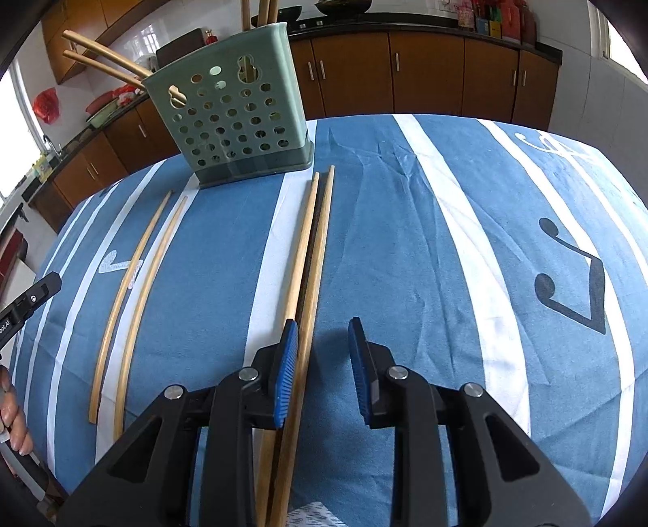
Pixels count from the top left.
From where this photo was taken, how far away is the spot at (368, 429), in meters? Digits only. 0.100
Checking: how far is the spot at (196, 131) from the spot at (484, 125), in meters? Digits only. 0.361
I need to know: is the spot at (451, 239) over 0.07 m from the camera? Write 1 for yes and 0 for no. 1
Work out whether the spot at (239, 373) or the spot at (523, 185) is the more distant one. spot at (523, 185)
Which is the far one, the spot at (196, 131) or the spot at (448, 246)? spot at (196, 131)
Estimate how far from the lens the spot at (484, 125) is. Report lengths in meters. Digits only. 0.260
